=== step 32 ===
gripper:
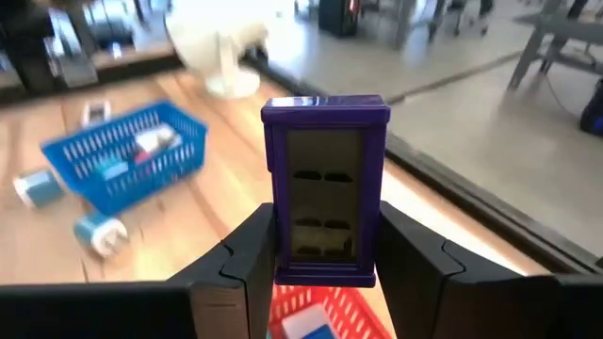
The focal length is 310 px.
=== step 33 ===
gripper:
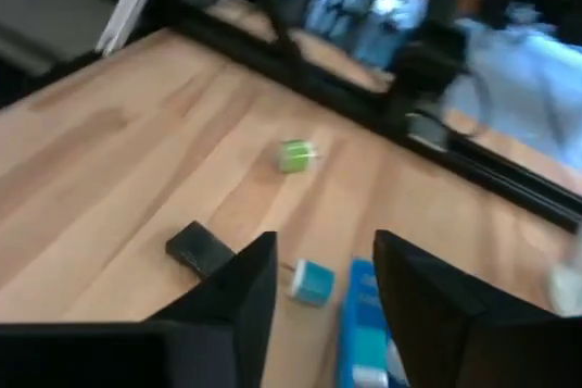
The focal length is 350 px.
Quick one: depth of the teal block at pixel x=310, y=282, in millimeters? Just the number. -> 296
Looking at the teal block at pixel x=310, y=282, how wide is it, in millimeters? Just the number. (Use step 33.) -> 34
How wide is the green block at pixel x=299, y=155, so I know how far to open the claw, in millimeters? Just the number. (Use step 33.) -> 44
